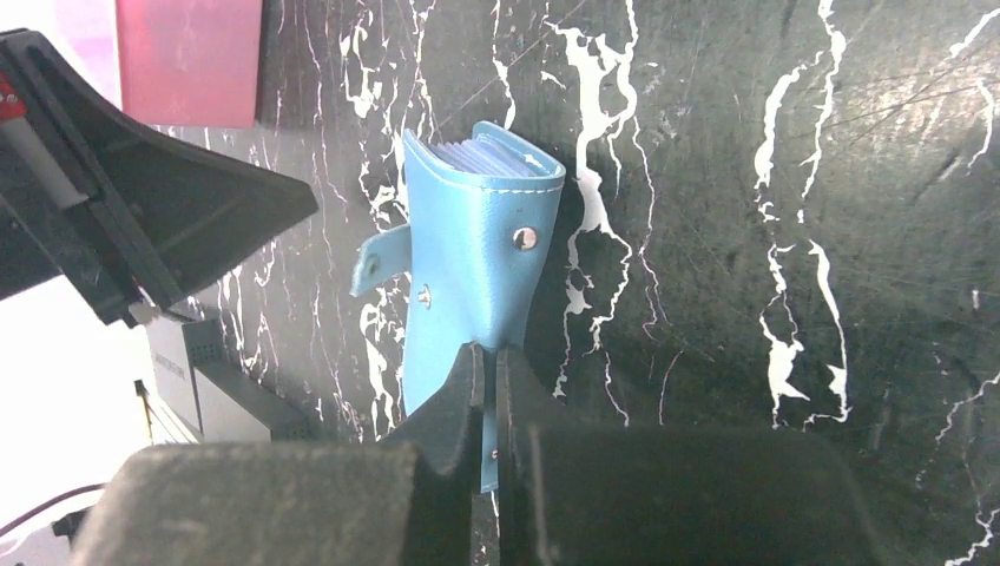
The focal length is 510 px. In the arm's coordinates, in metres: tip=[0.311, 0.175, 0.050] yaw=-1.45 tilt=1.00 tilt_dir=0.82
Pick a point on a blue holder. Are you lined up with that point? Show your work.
Blue holder: pixel (484, 182)
Going straight down, the gripper lands at: (572, 330)
Error right in the image ~ 0.013 m, ignoring height (the point only appears left of the landing spot because of the viewpoint)
Error up in the image ~ 0.048 m
Image right, in the arm's axes = (cos(yaw), sin(yaw)) = (cos(-1.45), sin(-1.45)) = (0.121, -0.993)
Image up, in the arm's axes = (-sin(yaw), cos(yaw)) = (0.993, 0.121)
Move = error right * image right + error up * image up = 0.013 * (0.121, -0.993) + 0.048 * (0.993, 0.121) = (0.049, -0.007) m
Goal = tip + move = (0.311, 0.175) + (0.049, -0.007) = (0.360, 0.168) m
Length of the move = sqrt(0.049**2 + (-0.007)**2) = 0.049 m
Lined up (within 0.02 m)? 0.049 >= 0.02, so no
